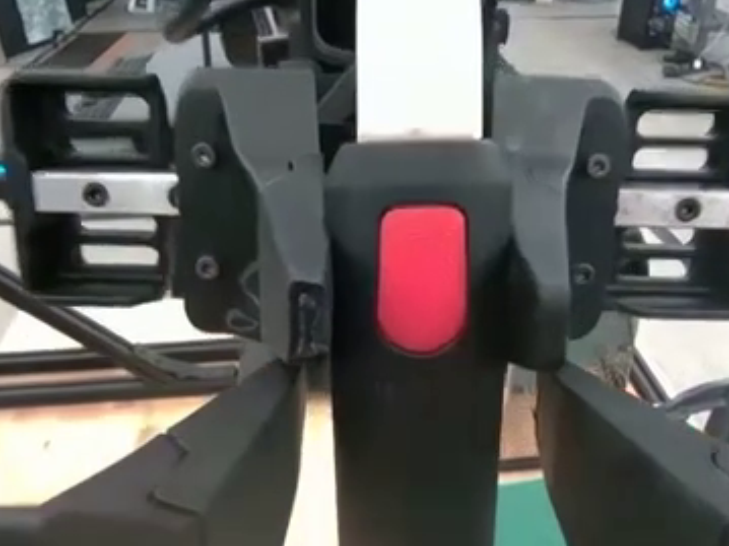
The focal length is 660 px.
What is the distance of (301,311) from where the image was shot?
8.6cm

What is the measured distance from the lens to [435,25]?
99 millimetres

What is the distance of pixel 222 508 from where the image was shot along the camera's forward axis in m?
0.065

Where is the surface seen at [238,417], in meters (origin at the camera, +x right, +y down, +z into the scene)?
(-0.015, 0.017, 0.079)

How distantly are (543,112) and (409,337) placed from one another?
66mm

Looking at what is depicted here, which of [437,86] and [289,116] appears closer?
[437,86]

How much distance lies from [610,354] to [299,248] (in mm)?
545

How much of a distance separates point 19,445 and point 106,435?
3.38 inches

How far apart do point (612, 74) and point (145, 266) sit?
4.909 m

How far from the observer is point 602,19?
19.082 feet

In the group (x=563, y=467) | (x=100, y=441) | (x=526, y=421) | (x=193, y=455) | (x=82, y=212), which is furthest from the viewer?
(x=100, y=441)

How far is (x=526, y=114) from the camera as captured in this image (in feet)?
0.438

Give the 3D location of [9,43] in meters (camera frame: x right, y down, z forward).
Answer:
(-2.622, -1.693, 4.831)

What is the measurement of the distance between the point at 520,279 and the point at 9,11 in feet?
18.433

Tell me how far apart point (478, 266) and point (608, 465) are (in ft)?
0.101

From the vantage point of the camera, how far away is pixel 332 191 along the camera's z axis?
0.312 feet

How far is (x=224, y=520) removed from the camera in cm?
6.6

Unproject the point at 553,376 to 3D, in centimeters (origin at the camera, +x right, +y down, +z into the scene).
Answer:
(2.8, 1.5, 9.8)

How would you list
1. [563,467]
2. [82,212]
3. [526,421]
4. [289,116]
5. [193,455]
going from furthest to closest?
[526,421], [82,212], [289,116], [563,467], [193,455]

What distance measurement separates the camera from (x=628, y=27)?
5.134 meters

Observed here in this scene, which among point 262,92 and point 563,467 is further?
point 262,92

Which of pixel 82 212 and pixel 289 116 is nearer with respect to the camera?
pixel 289 116

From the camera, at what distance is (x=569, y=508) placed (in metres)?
0.092
